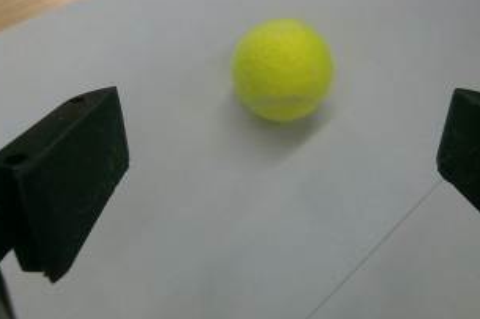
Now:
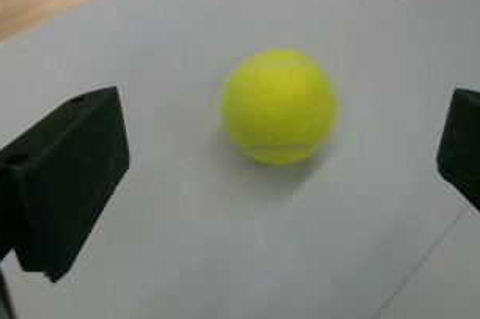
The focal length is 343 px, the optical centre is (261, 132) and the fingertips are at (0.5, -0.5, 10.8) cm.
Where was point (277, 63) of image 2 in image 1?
[283, 27]
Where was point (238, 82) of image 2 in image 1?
[248, 43]
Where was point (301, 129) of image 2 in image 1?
[302, 83]
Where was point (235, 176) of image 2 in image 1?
[243, 134]
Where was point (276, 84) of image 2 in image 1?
[281, 44]
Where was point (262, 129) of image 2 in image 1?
[268, 82]
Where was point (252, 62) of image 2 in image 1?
[261, 28]
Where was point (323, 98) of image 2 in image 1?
[322, 58]
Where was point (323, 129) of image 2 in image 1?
[322, 86]
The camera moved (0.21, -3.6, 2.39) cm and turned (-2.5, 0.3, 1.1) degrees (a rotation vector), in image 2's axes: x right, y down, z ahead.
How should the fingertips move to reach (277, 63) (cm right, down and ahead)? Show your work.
Match in image 1: (283, 27)
Lens distortion: small
Corrected for the turn = (283, 27) rotated by (2.5, -0.3, -1.1) degrees = (279, 10)
Parallax in y = 10 - 63 = -53 px
Pixels from centre = 10 - 132 = -122 px
Depth = (focal length * move down - pixels from centre * move ahead) / parallax = (343 * (-3.6) - (-122) * 2.39) / (-53) = (-1234.8 - (-291.58)) / (-53) = -943.22 / (-53) = 17.8 cm
Right of the camera = (x - centre x) * depth / focal length = (277 - 261) * 17.8 / 343 = 0.8 cm
Down from the camera = (y - centre y) * depth / focal length = (63 - 132) * 17.8 / 343 = -3.6 cm
Offset = (right, down, depth) - fingertips = (0.8, -3.6, 17.8) - (0.5, -0.5, 10.8) = (0.3, -3.1, 7.0) cm
Would the fingertips close on that exact spot? no
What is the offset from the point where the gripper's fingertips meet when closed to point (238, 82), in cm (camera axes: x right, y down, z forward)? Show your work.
Match in image 1: (248, 43)
Lens distortion: small
Corrected for the turn = (248, 43) rotated by (2.5, -0.3, -1.1) degrees = (244, 27)
Parallax in y = 27 - 82 = -55 px
Pixels from centre = 27 - 132 = -105 px
Depth = (focal length * move down - pixels from centre * move ahead) / parallax = (343 * (-3.6) - (-105) * 2.39) / (-55) = (-1234.8 - (-250.95)) / (-55) = -983.85 / (-55) = 17.9 cm
Right of the camera = (x - centre x) * depth / focal length = (238 - 261) * 17.9 / 343 = -1.2 cm
Down from the camera = (y - centre y) * depth / focal length = (82 - 132) * 17.9 / 343 = -2.6 cm
Offset = (right, down, depth) - fingertips = (-1.2, -2.6, 17.9) - (0.5, -0.5, 10.8) = (-1.7, -2.1, 7.1) cm
Would the fingertips close on that exact spot? no
